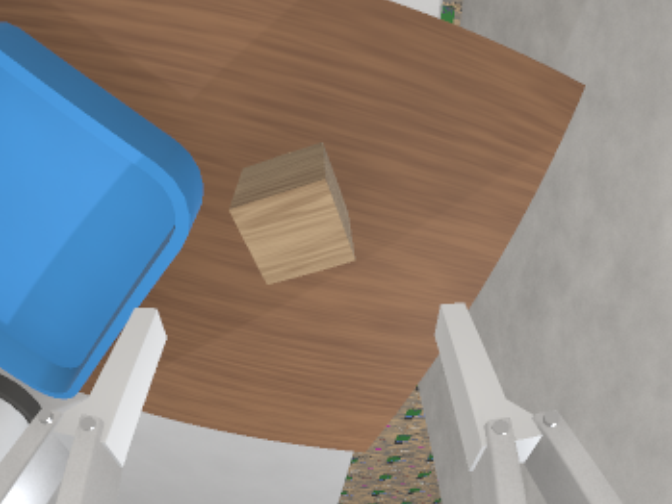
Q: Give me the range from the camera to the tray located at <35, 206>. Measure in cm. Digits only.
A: 22.4
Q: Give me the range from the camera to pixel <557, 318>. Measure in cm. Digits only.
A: 49.2
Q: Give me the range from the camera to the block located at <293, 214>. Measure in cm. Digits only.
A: 18.9
